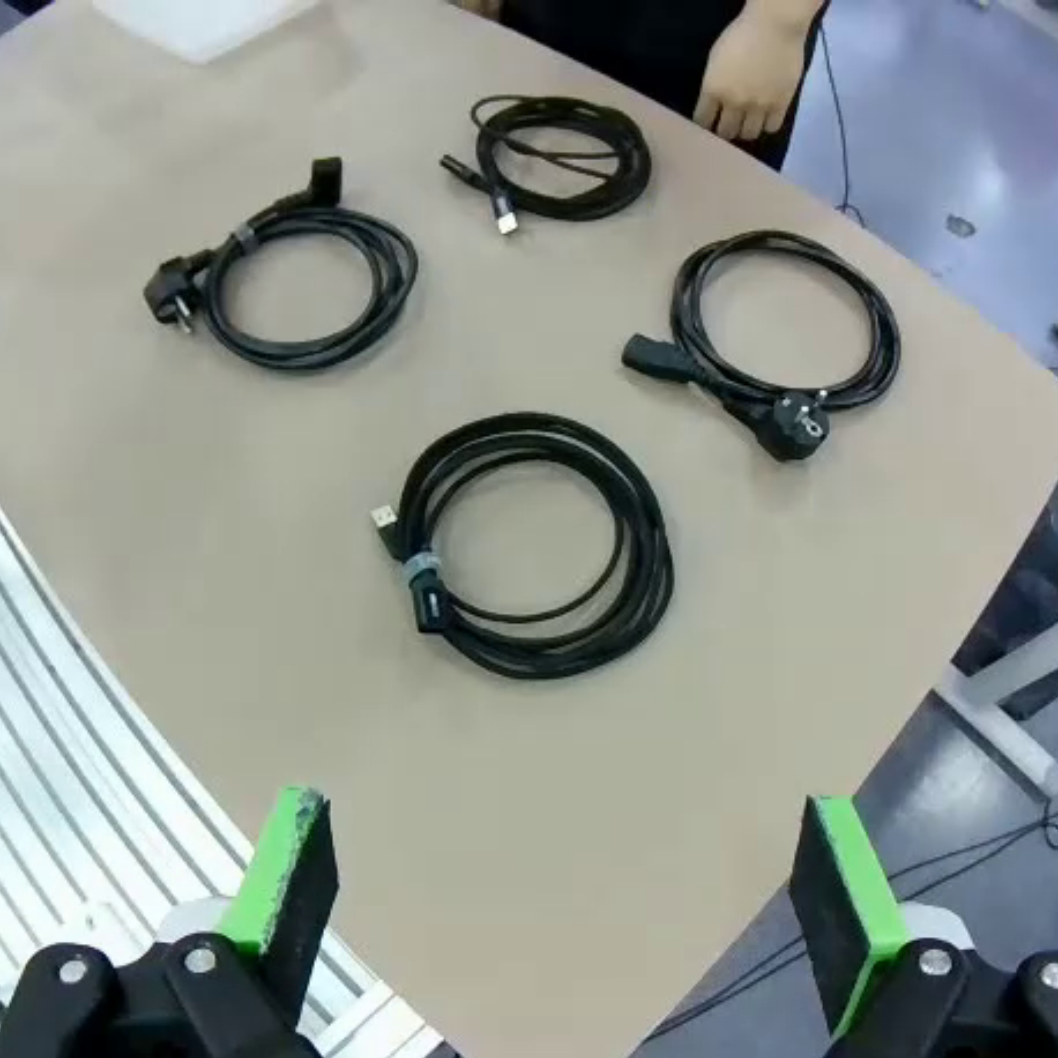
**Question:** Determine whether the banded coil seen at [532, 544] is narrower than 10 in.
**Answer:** yes

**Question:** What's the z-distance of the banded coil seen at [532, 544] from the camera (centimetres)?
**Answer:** 47.9 cm

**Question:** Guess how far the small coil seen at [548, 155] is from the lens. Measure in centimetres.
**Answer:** 58.9 cm

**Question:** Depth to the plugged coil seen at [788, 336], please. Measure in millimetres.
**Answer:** 535 mm

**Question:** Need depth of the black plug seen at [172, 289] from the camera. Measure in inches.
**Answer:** 20.2 in

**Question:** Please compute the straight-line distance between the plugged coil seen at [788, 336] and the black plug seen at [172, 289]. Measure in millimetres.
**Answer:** 425 mm

